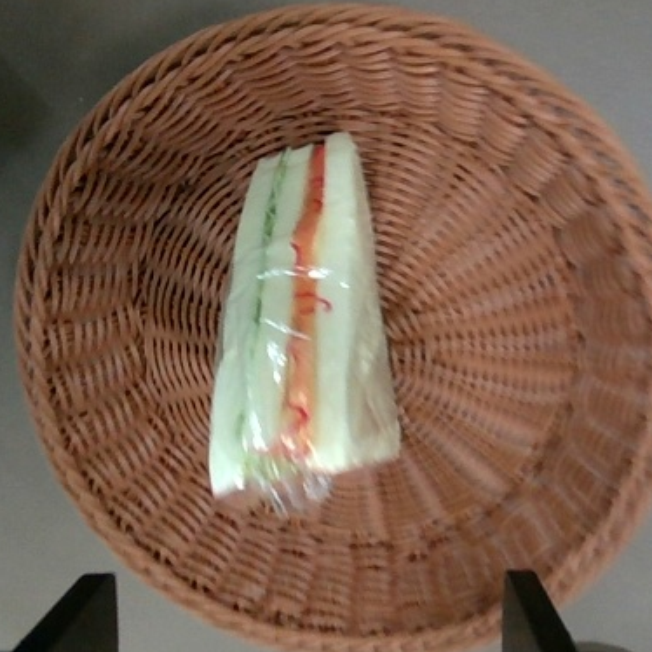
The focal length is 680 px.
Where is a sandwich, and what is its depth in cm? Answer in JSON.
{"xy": [300, 325], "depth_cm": 24.0}
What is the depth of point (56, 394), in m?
0.317
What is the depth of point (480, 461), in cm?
33.7
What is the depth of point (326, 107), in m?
0.308
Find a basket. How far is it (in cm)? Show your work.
Pixel: (572, 234)
Opposite edges: (63, 484), (639, 178)
Apparent size = sqrt((639 - 63)**2 + (484 - 178)**2) = 652 px
Physical size ~ 29.1 cm
Depth = focal length * physical size / apparent size = 680 * 29.1 / 652 = 30.3 cm
